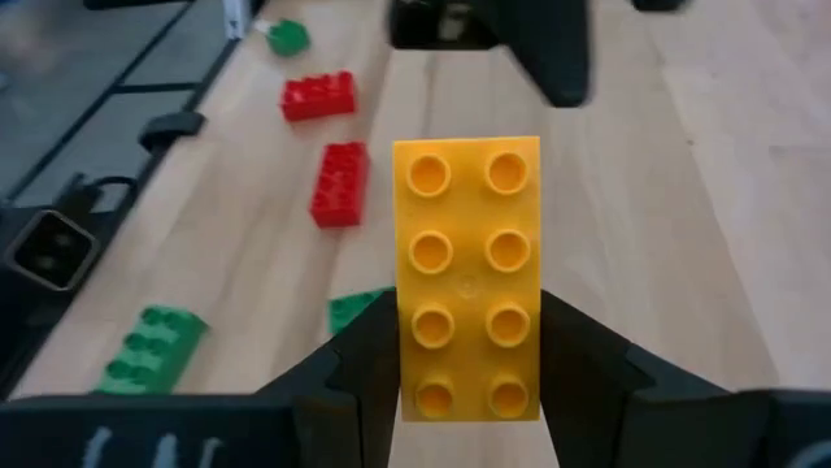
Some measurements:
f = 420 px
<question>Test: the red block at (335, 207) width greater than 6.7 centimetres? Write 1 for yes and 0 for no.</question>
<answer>0</answer>
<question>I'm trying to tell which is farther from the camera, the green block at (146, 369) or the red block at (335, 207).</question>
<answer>The red block</answer>
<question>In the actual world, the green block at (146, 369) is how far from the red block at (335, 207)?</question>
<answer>Roughly 14.0 centimetres</answer>
